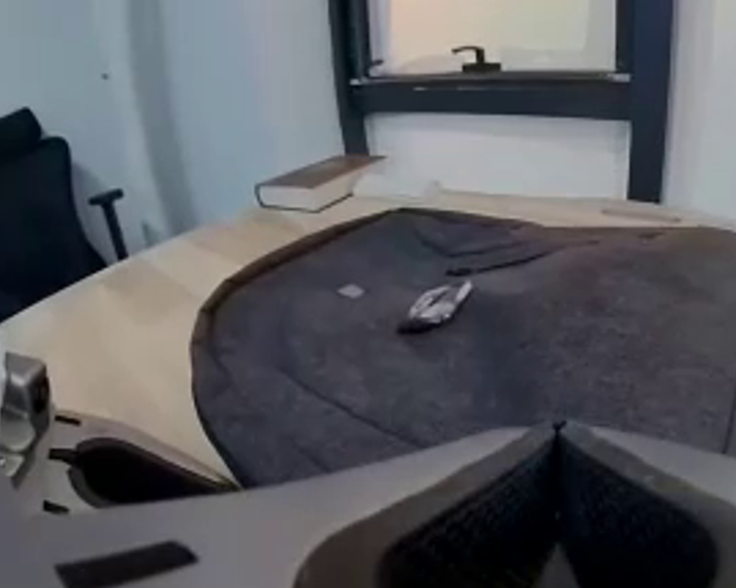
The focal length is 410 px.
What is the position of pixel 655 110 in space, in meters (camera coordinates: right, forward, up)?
(0.521, 0.600, 0.350)

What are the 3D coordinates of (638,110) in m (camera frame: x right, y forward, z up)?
(0.498, 0.625, 0.356)

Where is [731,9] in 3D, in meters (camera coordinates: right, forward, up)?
(0.630, 0.446, 0.541)

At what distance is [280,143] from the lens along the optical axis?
1.155 metres

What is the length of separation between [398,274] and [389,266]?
1.7 centimetres

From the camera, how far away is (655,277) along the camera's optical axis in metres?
0.194

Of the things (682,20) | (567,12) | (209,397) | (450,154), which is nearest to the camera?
(209,397)

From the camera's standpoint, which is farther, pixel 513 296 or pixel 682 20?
pixel 682 20

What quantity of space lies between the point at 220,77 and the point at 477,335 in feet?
4.076

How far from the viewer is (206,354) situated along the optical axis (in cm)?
34.6

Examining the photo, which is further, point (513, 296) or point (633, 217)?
point (633, 217)

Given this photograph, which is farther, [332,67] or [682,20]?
[332,67]

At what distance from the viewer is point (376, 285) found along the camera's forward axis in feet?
1.351

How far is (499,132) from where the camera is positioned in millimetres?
953

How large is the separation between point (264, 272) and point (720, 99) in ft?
2.771

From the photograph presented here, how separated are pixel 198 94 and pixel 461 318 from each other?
4.516 ft

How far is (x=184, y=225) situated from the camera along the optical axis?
70.57 inches

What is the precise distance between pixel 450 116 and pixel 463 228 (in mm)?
720

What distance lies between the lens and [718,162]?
59.8cm

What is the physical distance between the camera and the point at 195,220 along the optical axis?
67.24 inches

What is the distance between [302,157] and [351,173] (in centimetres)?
47.7

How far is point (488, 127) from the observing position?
971 mm

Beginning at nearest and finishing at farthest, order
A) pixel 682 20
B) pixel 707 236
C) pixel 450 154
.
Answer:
pixel 707 236 < pixel 682 20 < pixel 450 154
